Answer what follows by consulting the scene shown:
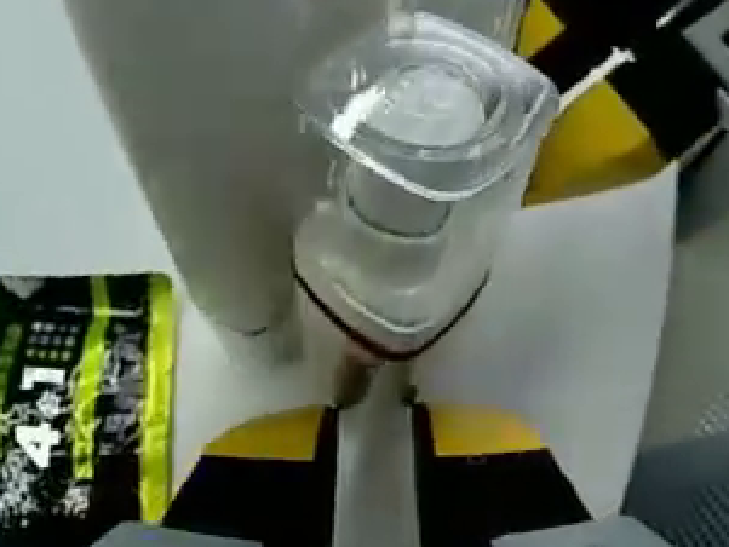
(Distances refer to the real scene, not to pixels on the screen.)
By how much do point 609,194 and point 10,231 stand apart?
25.7 cm

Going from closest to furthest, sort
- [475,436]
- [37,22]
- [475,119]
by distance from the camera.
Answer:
[475,119], [475,436], [37,22]

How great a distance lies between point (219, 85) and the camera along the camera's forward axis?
0.067 metres

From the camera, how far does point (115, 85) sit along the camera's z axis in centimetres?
5.9

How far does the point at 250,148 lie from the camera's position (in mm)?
81

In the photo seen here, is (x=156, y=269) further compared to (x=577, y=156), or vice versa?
(x=156, y=269)

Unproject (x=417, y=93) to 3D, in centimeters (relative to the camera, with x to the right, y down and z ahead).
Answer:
(0.7, -2.4, 6.5)

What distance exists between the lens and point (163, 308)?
165 millimetres

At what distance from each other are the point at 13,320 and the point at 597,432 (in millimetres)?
207

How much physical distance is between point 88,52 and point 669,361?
19.9 cm

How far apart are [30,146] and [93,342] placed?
0.371 ft

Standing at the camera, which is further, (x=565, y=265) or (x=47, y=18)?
(x=47, y=18)

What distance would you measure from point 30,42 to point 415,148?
0.298 meters

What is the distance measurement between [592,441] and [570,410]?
14 millimetres

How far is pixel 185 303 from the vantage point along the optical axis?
0.552 ft

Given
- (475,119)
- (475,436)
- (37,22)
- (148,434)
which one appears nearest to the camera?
(475,119)

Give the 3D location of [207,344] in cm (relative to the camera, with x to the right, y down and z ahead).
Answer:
(-5.1, 2.5, 16.3)

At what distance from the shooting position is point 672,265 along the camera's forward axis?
0.190m

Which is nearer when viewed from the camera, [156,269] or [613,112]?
[613,112]

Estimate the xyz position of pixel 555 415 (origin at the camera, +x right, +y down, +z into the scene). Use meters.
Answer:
(0.063, 0.049, 0.159)

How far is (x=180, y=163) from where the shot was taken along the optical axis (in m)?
0.074

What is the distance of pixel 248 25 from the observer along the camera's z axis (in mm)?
65

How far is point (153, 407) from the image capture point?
149 millimetres
